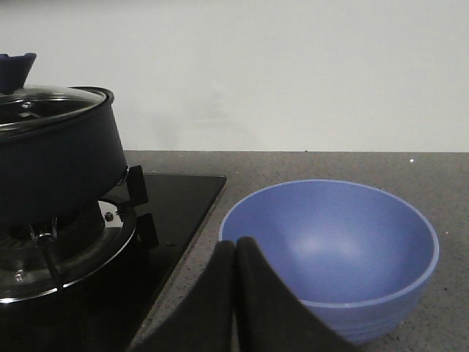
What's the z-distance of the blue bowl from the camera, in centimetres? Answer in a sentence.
In this image, the depth of the blue bowl is roughly 29.9 centimeters.

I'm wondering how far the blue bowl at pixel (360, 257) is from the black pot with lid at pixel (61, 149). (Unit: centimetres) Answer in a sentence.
Between the black pot with lid at pixel (61, 149) and the blue bowl at pixel (360, 257), the distance is 26.1 centimeters.

